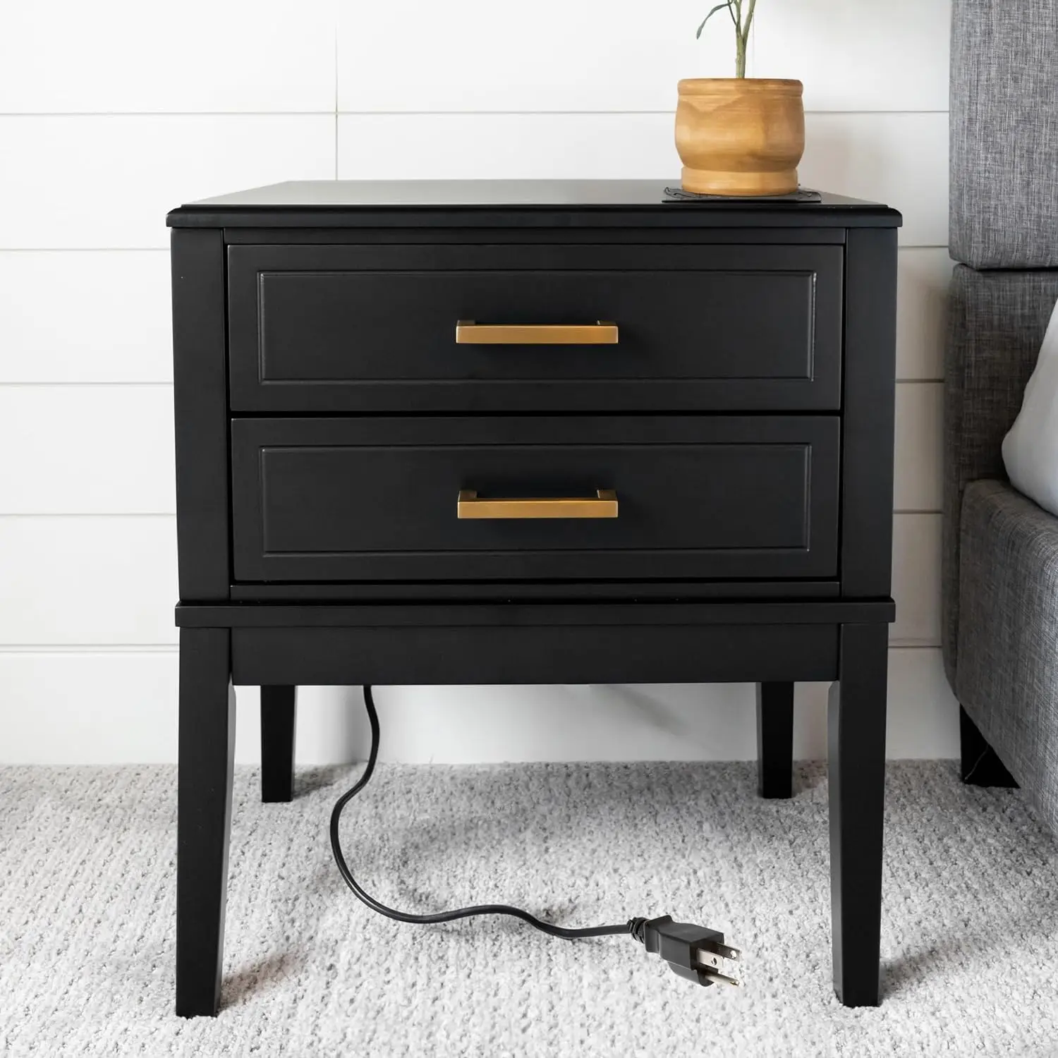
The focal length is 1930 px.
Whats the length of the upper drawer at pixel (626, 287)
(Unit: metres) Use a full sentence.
In real life, the upper drawer at pixel (626, 287) is about 0.4m long.
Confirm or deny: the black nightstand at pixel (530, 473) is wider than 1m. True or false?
false
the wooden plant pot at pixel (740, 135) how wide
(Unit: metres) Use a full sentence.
The wooden plant pot at pixel (740, 135) has a width of 0.1m.
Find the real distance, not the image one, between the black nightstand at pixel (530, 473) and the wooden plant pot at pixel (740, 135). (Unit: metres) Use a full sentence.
The black nightstand at pixel (530, 473) and the wooden plant pot at pixel (740, 135) are 0.3m apart.
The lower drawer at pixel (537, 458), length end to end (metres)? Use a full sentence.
The span of the lower drawer at pixel (537, 458) along its longest direction is 0.4m.
